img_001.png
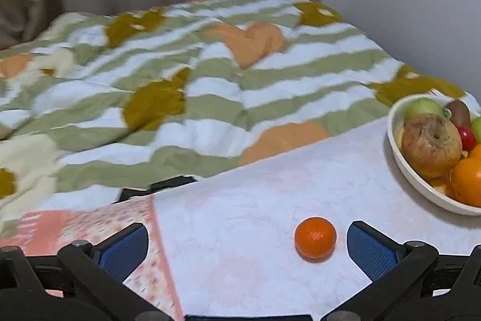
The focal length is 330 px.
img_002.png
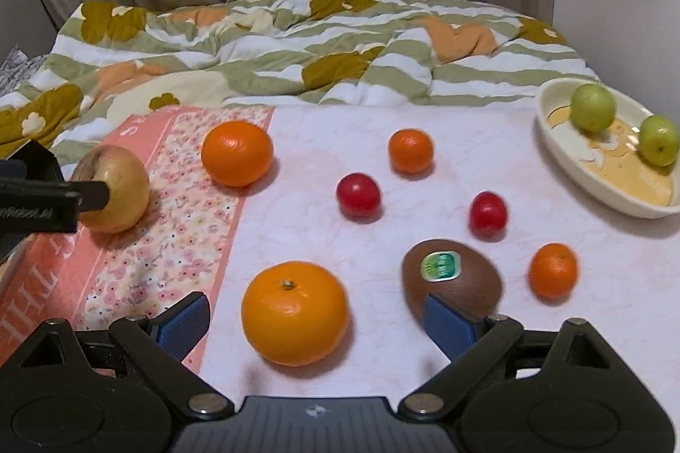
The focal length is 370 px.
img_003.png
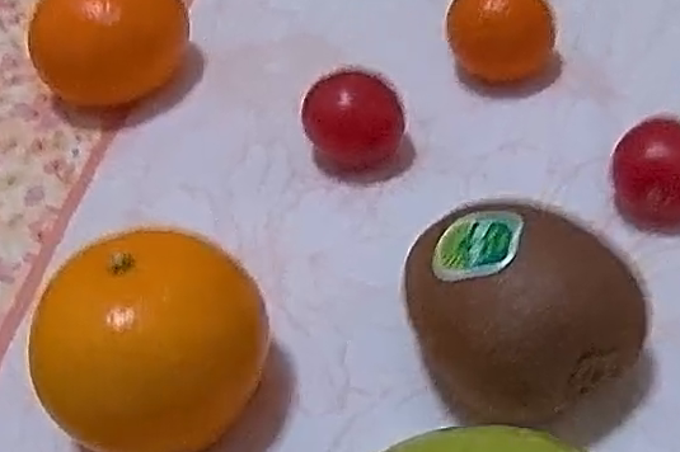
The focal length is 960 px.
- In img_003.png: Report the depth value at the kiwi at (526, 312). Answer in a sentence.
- The picture puts the kiwi at (526, 312) at a depth of 20.9 centimetres.
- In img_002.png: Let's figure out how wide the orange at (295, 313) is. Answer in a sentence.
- From the image, the width of the orange at (295, 313) is estimated at 5.7 centimetres.
